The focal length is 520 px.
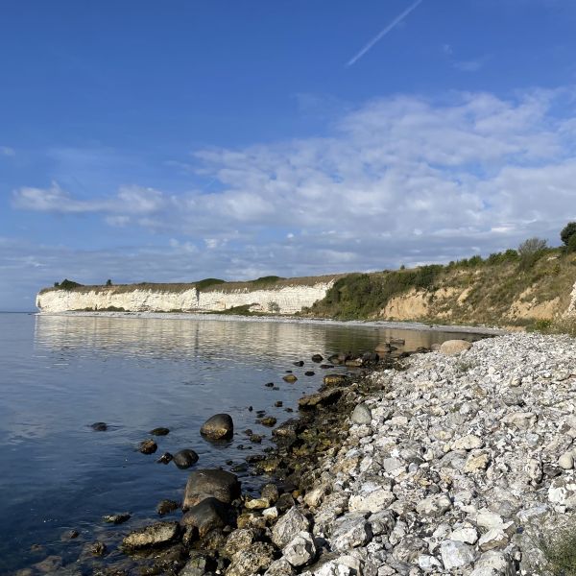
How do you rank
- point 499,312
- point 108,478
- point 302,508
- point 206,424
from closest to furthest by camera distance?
point 302,508, point 108,478, point 206,424, point 499,312

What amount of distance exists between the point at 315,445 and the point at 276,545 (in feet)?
19.8

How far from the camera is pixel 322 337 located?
54719mm

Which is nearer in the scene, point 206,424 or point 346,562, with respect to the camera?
point 346,562

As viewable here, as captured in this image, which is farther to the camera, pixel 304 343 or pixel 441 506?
pixel 304 343

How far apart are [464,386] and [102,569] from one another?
37.3 feet

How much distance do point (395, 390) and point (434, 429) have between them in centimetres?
757

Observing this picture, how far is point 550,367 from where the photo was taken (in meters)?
15.7

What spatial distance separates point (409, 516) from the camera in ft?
26.9

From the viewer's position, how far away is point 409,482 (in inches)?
378

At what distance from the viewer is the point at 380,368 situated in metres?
29.9

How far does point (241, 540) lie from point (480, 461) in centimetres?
455

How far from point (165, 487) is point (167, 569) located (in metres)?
3.89

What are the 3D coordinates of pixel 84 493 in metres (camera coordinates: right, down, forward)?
(-4.57, 4.61, 11.63)

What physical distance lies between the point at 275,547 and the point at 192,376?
20.5 metres

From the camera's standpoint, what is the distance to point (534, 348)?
853 inches

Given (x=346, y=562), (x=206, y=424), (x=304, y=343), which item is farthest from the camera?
(x=304, y=343)

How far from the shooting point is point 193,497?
11039 mm

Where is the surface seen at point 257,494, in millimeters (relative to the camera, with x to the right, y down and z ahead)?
(-671, 4591, 11523)

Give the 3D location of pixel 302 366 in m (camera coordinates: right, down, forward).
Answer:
(0.93, 4.89, 32.47)

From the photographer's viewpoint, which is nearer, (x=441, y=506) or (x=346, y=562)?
(x=346, y=562)

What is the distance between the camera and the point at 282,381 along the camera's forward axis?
2680 cm

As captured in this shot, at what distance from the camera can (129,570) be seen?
27.7ft
